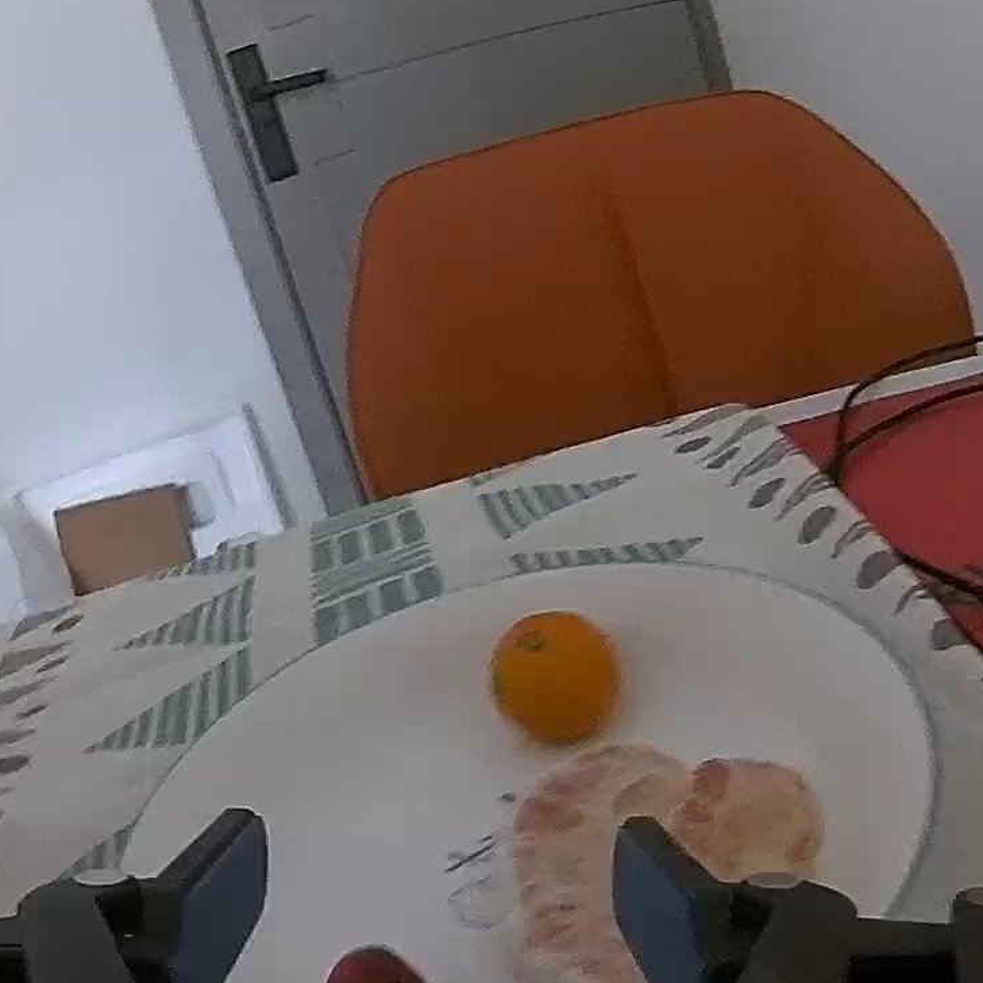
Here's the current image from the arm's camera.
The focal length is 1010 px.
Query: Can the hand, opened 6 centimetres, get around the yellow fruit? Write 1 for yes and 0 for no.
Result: 1
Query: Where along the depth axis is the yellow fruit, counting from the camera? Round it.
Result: 28 centimetres
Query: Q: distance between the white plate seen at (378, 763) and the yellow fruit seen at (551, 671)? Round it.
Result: 6 centimetres
